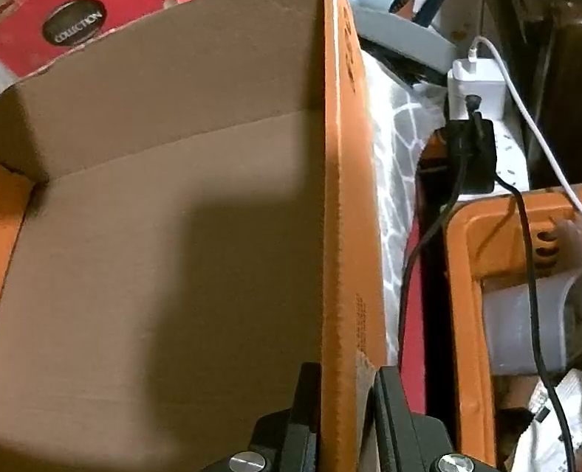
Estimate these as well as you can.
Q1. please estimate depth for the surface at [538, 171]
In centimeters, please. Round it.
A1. 37

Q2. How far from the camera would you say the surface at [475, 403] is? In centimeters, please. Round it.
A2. 22

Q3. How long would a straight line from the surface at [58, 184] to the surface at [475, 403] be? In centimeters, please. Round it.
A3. 34

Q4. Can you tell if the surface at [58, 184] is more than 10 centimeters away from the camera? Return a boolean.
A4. true

